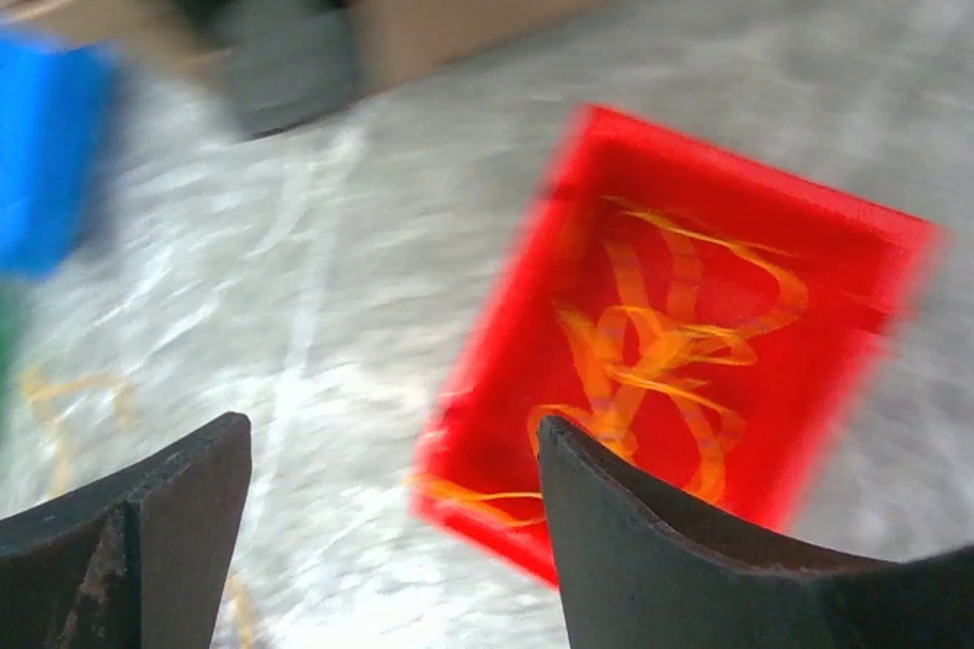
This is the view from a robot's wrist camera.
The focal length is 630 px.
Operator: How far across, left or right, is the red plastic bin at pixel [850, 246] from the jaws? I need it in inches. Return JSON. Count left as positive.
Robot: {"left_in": -6.1}
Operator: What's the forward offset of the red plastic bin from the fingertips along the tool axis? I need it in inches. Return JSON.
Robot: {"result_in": 3.3}
